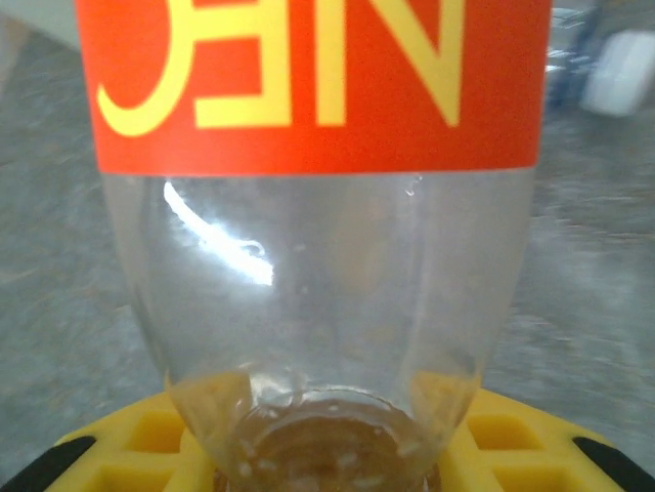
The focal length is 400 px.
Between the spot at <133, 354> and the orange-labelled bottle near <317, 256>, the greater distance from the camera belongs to the spot at <133, 354>.
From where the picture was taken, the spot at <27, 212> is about 42.1 cm away.
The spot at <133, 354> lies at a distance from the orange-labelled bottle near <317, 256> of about 30.6 cm.
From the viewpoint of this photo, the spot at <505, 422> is 7.0 cm away.
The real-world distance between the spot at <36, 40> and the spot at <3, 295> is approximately 31.2 cm.
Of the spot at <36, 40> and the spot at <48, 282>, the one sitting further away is the spot at <36, 40>.
